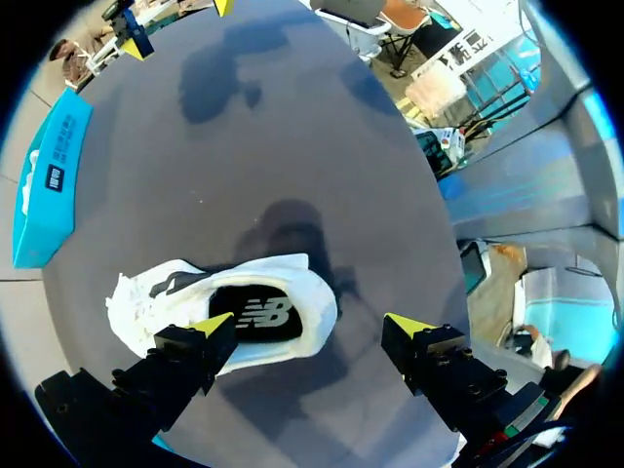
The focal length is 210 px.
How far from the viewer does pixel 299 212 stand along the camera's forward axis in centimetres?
23.6

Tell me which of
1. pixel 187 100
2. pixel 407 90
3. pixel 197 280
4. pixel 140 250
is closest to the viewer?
pixel 197 280

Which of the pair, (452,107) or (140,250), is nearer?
(140,250)

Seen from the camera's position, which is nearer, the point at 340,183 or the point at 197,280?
the point at 197,280

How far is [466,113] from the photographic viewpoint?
3.905 feet

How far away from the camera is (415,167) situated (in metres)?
0.26

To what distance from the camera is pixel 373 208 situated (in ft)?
0.80

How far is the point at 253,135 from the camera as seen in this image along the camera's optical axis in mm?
240

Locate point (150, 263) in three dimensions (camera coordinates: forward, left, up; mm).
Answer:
(215, 215, -34)

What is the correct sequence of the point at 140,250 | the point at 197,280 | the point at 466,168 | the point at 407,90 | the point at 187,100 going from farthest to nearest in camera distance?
the point at 407,90 > the point at 466,168 > the point at 187,100 > the point at 140,250 > the point at 197,280

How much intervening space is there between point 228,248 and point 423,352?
21.8cm

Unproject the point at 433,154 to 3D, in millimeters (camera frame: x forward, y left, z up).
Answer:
(735, -539, 369)

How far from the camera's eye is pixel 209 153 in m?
0.23

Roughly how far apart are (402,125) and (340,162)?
129mm

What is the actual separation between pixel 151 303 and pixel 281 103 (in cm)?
29.3

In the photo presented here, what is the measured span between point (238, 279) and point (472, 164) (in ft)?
2.22

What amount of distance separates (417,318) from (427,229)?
122mm

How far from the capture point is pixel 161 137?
228 mm

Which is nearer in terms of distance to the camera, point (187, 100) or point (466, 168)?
point (187, 100)

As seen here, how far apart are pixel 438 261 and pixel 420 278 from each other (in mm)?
38

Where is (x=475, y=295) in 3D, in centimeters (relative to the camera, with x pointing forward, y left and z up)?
(106.6, -115.7, -40.3)

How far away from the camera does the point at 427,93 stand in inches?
40.37

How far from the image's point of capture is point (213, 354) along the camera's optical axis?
0.07 metres
